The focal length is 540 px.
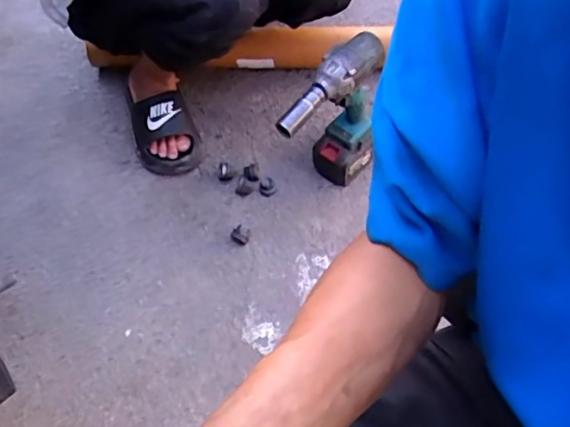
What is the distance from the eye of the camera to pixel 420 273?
36.3 centimetres

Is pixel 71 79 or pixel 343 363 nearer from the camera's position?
pixel 343 363

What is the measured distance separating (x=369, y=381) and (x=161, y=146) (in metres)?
0.794

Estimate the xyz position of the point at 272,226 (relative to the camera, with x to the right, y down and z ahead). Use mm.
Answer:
(-22, 24, 953)

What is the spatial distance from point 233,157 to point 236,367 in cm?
41.0

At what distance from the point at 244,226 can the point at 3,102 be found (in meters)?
0.626

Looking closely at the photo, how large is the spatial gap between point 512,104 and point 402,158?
103 mm

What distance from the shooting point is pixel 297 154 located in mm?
1016

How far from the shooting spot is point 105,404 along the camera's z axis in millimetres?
790

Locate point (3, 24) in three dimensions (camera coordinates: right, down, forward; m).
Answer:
(-0.695, -0.466, 1.331)

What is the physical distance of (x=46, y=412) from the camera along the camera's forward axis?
2.585ft

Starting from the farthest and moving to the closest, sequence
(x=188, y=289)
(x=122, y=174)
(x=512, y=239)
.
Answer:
(x=122, y=174) > (x=188, y=289) > (x=512, y=239)

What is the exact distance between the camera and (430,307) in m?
0.362

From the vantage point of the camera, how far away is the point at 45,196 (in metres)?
1.011

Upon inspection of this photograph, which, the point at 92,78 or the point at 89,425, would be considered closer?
the point at 89,425

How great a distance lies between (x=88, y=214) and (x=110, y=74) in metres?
0.371

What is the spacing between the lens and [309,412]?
10.97 inches

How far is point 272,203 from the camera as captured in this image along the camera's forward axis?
968mm

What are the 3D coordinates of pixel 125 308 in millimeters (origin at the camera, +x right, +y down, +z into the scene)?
(-259, 154, 875)

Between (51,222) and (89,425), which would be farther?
(51,222)

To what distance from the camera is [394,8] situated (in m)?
1.250

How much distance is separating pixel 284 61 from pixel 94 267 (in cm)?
57.3

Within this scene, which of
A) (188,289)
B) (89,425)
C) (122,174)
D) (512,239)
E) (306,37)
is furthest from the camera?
(306,37)
